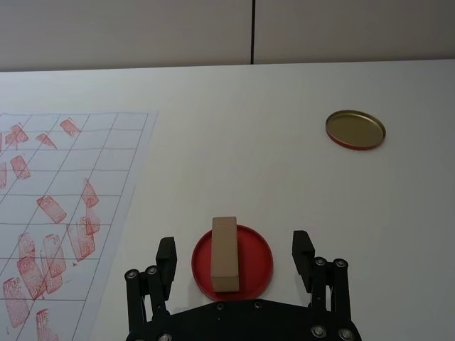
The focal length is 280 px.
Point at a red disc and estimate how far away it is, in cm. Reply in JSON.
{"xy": [257, 265], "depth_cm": 22.4}
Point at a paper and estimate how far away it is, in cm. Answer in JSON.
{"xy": [107, 152], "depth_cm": 31.8}
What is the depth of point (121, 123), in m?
0.35
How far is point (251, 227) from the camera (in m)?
0.25
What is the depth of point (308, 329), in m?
0.11
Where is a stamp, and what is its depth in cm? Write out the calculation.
Location: (225, 254)
Endpoints: (223, 216), (225, 292)
Size in the image = sqrt((225 - 223)^2 + (292 - 216)^2) = 76 px
Real size: about 5.4 cm
Depth = focal length * real size / size in the image = 280 * 5.4 / 76 = 19.9 cm
